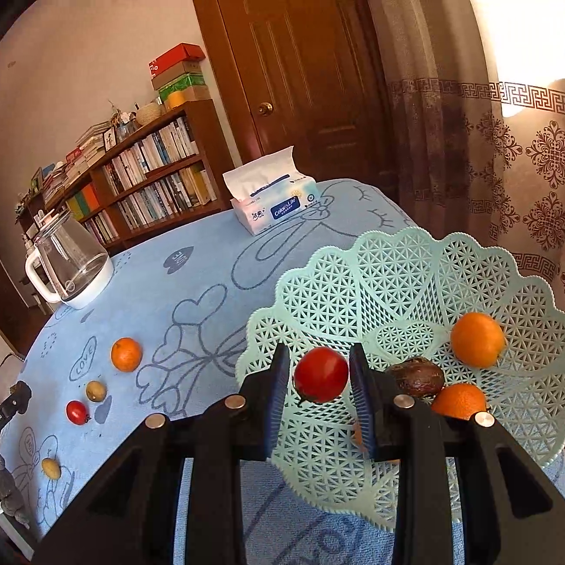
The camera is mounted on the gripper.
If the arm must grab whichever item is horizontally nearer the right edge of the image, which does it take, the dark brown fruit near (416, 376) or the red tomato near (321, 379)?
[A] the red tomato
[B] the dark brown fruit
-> B
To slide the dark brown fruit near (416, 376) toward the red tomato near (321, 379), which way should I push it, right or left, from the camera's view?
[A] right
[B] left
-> B
